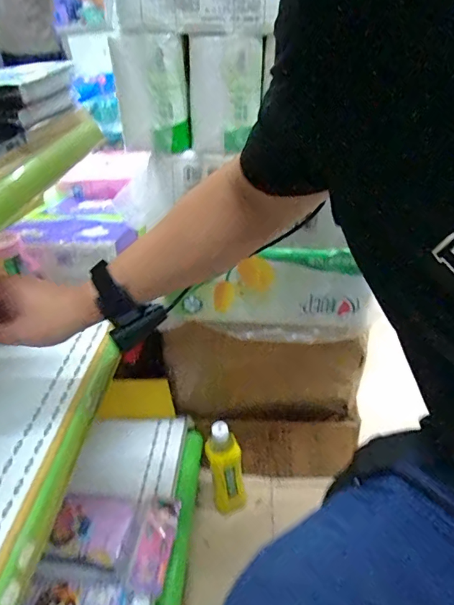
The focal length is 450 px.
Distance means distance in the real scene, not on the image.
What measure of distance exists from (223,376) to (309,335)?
223mm

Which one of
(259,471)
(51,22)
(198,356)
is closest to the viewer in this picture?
(198,356)

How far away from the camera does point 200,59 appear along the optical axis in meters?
0.546

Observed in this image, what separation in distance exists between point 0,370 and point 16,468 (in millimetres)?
203

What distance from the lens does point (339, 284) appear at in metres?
0.684

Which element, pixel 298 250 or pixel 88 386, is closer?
pixel 88 386

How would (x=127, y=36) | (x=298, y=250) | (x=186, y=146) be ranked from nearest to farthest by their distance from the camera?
(x=127, y=36) → (x=186, y=146) → (x=298, y=250)

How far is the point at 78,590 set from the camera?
0.632 m

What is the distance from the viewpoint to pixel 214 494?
0.924 meters

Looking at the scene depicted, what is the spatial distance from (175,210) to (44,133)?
7.21 inches

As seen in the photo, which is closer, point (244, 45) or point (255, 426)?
point (244, 45)

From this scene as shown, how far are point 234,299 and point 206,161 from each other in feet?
0.709

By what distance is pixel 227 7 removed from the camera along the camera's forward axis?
50.8cm

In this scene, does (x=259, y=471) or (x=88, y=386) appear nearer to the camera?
(x=88, y=386)

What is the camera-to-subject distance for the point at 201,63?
0.547 metres

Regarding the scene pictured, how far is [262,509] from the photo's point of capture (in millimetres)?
911

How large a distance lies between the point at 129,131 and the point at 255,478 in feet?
2.396

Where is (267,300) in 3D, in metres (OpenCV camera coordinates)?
(0.064, -0.002, 0.712)

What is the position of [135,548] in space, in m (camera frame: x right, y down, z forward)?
(-0.137, 0.371, 0.681)

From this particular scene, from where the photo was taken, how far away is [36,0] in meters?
2.244

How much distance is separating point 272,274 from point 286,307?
64 mm

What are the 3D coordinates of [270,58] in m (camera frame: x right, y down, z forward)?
(0.052, -0.296, 0.549)

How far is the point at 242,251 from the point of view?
18.76 inches
